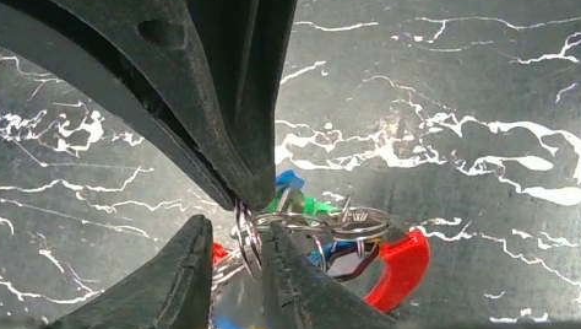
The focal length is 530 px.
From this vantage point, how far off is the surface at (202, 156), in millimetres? 134 mm
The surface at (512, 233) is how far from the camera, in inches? 10.6 in
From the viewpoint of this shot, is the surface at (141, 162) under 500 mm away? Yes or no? Yes
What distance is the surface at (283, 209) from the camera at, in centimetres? 16.7 cm
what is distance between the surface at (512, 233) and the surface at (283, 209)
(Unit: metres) 0.152 m
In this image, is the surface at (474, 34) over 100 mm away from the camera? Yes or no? Yes
